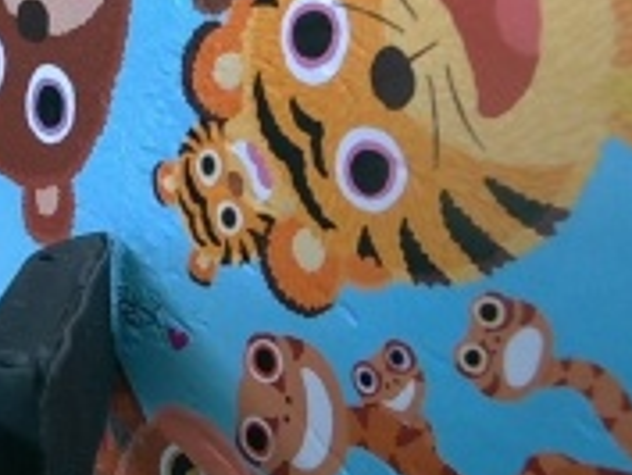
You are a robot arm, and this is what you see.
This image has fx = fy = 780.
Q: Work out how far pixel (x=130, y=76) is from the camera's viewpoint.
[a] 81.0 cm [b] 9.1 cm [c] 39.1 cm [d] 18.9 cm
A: b
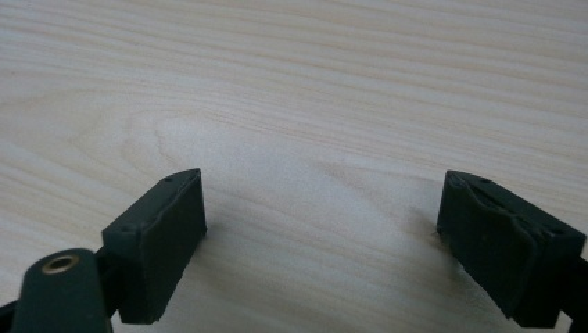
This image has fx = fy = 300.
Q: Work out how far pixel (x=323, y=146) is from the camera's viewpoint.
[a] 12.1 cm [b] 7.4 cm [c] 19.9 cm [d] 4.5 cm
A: a
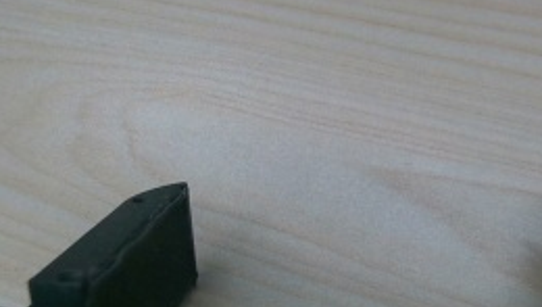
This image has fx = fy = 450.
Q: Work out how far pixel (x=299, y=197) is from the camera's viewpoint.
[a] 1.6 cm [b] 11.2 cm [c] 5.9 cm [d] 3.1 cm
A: b
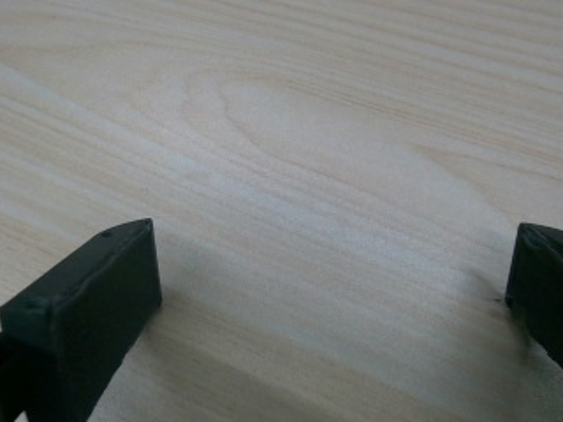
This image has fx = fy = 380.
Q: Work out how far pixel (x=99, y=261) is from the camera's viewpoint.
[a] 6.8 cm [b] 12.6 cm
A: a
